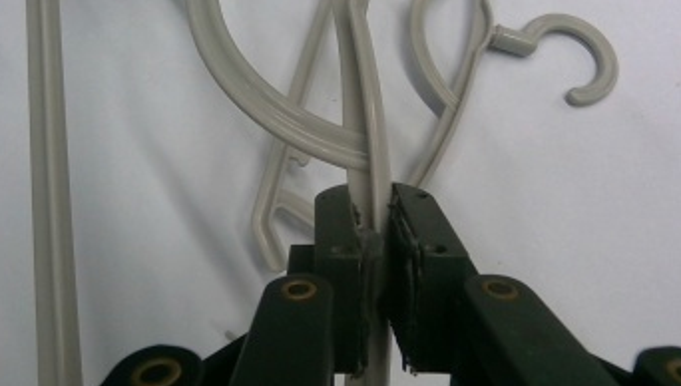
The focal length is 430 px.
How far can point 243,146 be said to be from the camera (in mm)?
235

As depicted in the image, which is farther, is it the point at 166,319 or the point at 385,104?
the point at 385,104

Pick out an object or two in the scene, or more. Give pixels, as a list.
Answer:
- top hanger (369,164)

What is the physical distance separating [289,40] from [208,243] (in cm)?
13.1

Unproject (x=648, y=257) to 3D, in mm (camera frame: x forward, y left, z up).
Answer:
(234, -165, -35)

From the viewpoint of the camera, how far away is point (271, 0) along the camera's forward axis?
0.890 ft

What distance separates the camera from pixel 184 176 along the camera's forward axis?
22.6 cm

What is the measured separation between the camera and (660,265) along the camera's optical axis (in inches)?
9.18

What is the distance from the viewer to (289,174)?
0.232 meters

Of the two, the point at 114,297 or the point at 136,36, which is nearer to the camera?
the point at 114,297

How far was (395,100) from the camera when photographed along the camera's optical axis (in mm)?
254

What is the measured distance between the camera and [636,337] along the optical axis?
0.715 feet

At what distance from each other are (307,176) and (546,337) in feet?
0.588

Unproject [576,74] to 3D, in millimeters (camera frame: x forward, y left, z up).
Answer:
(271, -146, 73)

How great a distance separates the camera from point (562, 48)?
0.277m

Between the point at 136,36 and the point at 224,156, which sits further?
the point at 136,36

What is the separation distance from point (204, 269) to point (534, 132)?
0.654ft

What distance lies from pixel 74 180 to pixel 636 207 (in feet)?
0.999
